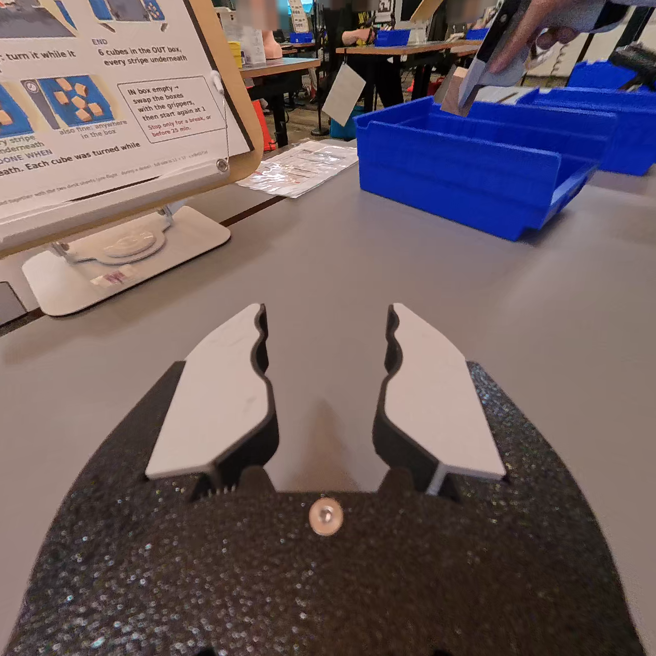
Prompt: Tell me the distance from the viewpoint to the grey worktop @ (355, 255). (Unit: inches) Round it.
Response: 14

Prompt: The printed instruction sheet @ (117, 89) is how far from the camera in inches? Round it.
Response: 9

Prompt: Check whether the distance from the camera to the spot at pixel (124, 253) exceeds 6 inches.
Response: yes

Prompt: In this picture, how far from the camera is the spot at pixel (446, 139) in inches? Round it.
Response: 13

